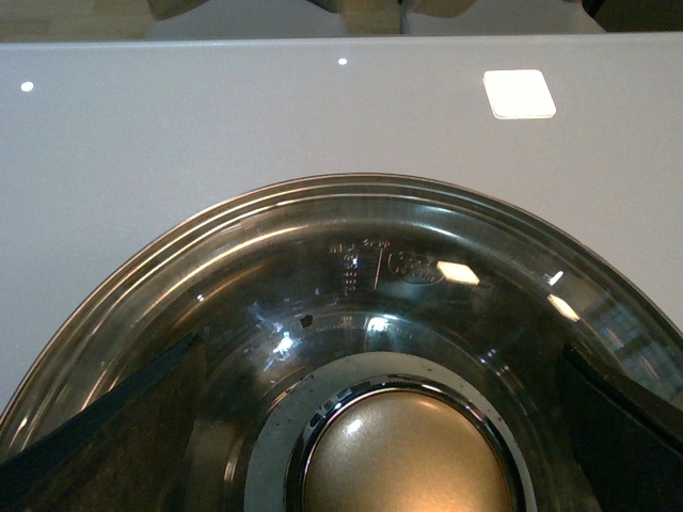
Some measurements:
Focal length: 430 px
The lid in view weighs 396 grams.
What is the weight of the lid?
The lid weighs 396 grams.
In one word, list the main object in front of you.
Lid
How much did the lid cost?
Can't tell from the photo.
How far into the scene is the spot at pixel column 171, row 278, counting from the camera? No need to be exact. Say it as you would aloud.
sixteen centimetres
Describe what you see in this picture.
A clear lid with a metal rim and a shiny rounded knob rests on a pale, glossy surface, with dark gripper fingers at either side.
